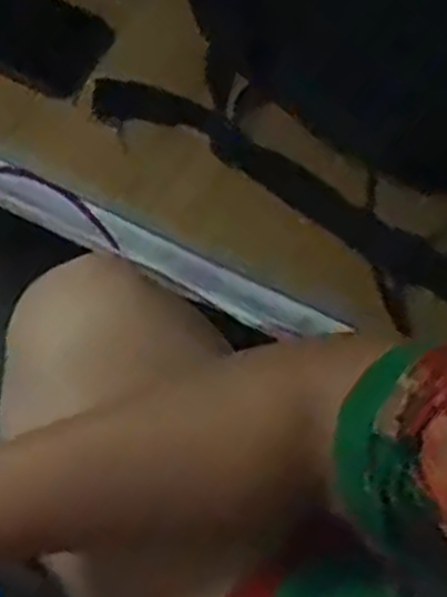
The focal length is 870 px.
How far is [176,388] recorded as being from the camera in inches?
16.72

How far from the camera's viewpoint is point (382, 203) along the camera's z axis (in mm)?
634

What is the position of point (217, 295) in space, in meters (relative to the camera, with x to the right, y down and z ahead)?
(-0.004, -0.001, 0.586)

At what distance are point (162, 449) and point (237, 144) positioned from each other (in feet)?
0.828

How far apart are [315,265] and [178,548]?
0.219 meters

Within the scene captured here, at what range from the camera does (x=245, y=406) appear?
1.387 feet

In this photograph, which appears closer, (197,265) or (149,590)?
(149,590)

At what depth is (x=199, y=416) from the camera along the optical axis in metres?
0.425

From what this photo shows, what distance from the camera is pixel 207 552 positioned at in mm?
439

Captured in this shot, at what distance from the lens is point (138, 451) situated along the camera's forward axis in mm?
428

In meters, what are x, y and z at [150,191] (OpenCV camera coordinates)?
(-0.054, -0.077, 0.643)

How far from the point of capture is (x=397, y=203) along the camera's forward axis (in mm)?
628

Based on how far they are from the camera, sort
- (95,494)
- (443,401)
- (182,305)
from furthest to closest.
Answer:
(182,305), (95,494), (443,401)

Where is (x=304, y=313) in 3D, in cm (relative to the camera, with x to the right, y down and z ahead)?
(5.2, 1.0, 56.9)

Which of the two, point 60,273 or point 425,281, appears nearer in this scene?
point 60,273

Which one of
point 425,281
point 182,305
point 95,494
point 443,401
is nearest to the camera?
point 443,401

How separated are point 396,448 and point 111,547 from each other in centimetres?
16.7

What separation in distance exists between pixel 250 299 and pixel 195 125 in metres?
0.125

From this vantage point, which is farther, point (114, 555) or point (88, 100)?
point (88, 100)

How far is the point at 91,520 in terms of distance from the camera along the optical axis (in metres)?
0.432

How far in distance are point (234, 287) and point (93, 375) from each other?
0.166 meters

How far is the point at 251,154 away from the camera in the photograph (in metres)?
0.599

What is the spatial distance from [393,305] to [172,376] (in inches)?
7.62
